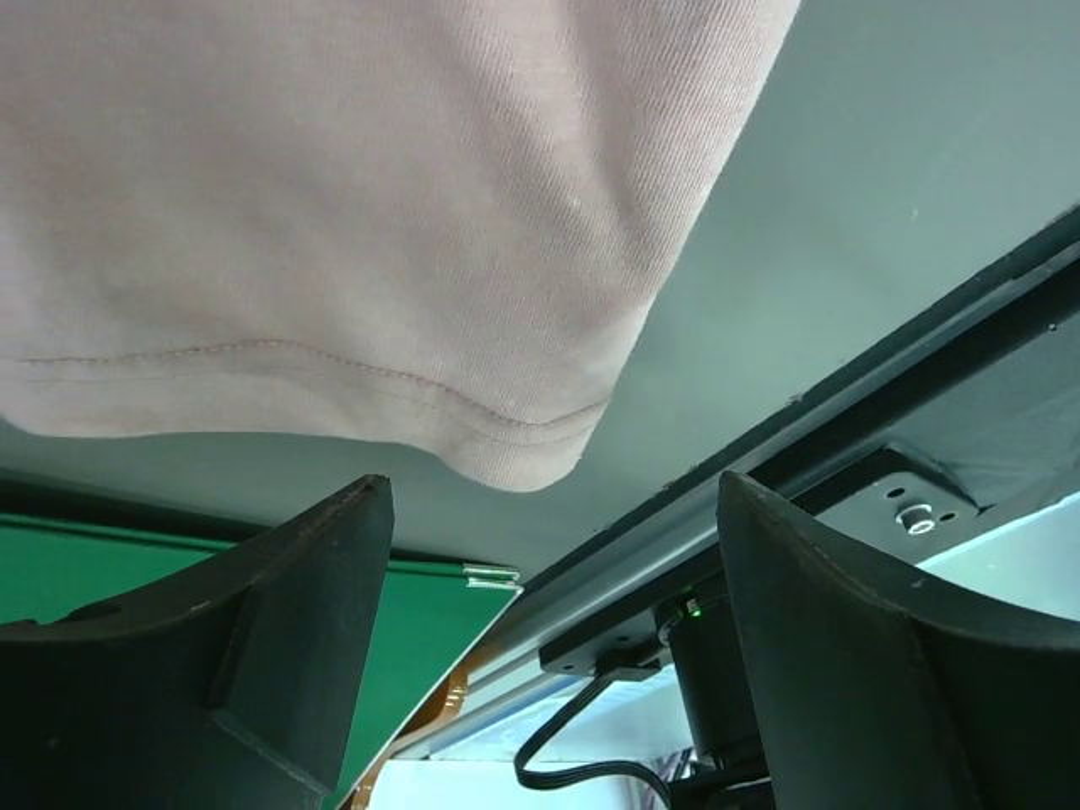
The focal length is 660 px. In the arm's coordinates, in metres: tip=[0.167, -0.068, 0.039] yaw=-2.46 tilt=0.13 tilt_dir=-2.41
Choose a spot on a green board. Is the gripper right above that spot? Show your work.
Green board: pixel (58, 566)
Where the gripper would land: (550, 473)
Error right in the picture ≈ -0.132 m
Error up in the picture ≈ -0.031 m
Picture right, in the arm's axes = (cos(yaw), sin(yaw)) = (cos(-2.46), sin(-2.46)) = (-0.777, -0.630)
Picture up, in the arm's axes = (-sin(yaw), cos(yaw)) = (0.630, -0.777)
Move = error right × picture right + error up × picture up = -0.132 × (-0.777, -0.630) + (-0.031) × (0.630, -0.777) = (0.083, 0.107) m
New position = tip + move = (0.167, -0.068) + (0.083, 0.107) = (0.250, 0.039) m
Length of the move = √(0.083² + 0.107²) = 0.135 m
Lined up (within 0.02 m)? 0.135 ≥ 0.02, so no
